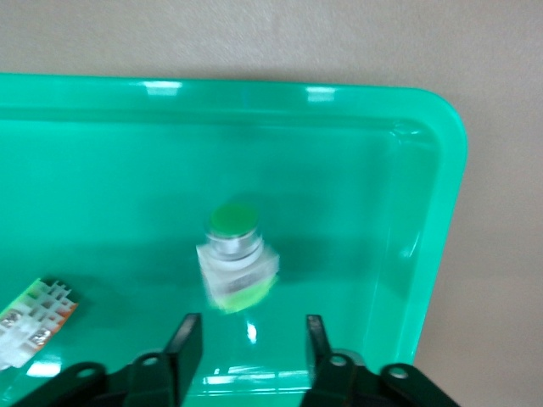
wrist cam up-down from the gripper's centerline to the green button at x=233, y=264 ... Up 2.8cm.
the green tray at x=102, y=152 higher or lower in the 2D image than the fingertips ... Higher.
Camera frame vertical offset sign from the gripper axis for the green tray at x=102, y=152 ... Up.
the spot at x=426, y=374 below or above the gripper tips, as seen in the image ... Below.
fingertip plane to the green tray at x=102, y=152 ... 3.2cm.
